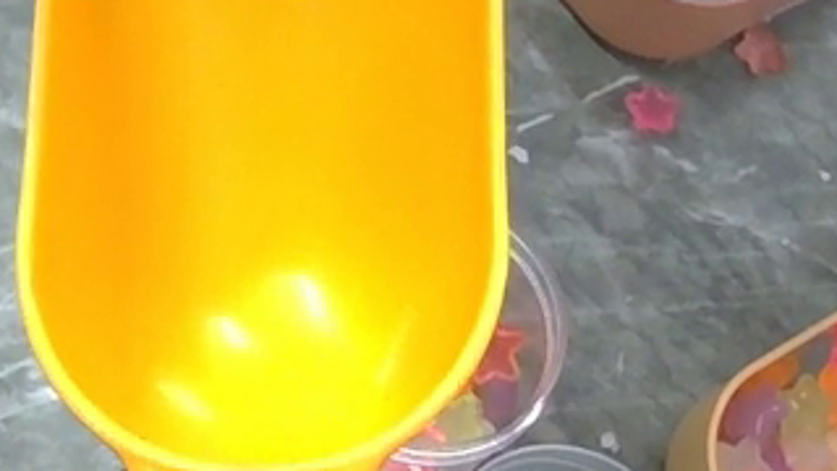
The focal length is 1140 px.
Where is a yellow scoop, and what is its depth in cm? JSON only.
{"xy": [265, 208], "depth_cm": 15.5}
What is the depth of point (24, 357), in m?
0.38
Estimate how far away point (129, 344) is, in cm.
14.0
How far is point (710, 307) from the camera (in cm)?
41.1
